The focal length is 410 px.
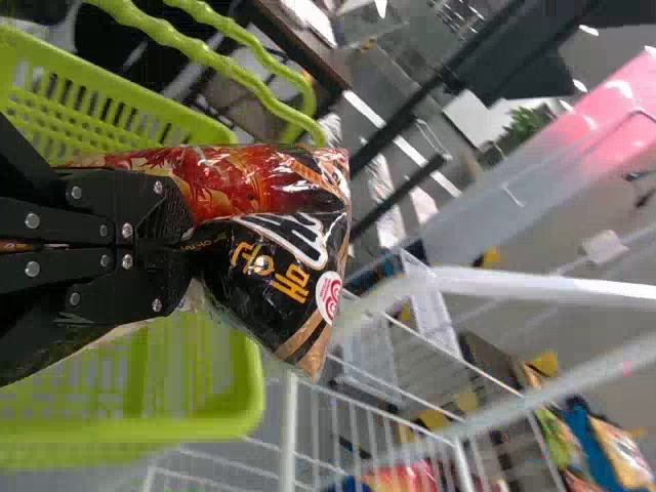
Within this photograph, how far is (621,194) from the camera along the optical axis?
5.205 ft

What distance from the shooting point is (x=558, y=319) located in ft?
4.940

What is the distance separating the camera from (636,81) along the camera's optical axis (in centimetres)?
186.8

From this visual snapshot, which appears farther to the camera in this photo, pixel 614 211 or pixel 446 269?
pixel 614 211

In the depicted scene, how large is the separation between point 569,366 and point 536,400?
1296 millimetres

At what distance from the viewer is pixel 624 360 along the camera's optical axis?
388mm

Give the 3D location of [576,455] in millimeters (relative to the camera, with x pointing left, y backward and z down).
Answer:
(-654, -1073, 571)

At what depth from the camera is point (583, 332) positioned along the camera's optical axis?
4.798 ft

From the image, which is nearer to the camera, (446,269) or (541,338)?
(446,269)

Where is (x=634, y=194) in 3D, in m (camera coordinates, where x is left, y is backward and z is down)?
(-1.165, -1.541, -0.191)

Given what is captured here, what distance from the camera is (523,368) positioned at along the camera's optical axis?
48.94 inches

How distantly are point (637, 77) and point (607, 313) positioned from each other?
1210 millimetres

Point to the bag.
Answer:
(278, 245)

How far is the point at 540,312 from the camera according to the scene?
151.8 cm

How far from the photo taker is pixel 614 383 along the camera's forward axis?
154.0 cm

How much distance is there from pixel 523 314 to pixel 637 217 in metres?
0.555

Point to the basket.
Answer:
(205, 410)

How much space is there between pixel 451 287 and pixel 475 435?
262 mm
